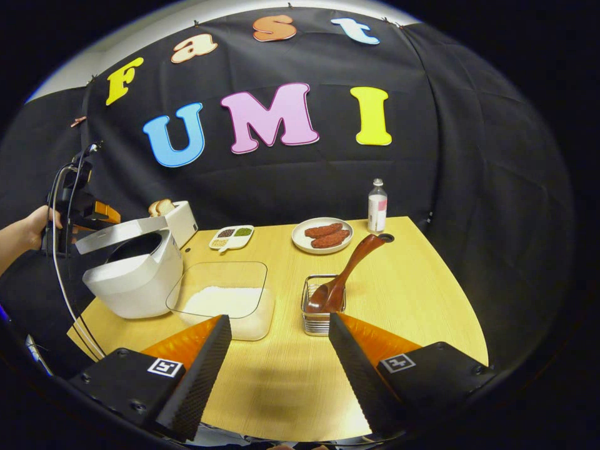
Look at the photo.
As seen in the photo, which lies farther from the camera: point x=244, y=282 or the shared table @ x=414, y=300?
It would be point x=244, y=282.
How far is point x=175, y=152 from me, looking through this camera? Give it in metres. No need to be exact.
Roughly 0.70 m.
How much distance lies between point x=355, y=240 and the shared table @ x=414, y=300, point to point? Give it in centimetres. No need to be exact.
Best guess: 31 cm.
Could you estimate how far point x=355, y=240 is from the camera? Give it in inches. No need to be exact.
It's 25 in away.
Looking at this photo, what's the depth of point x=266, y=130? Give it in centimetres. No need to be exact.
Roughly 70 cm.
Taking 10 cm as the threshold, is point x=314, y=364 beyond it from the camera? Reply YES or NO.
YES
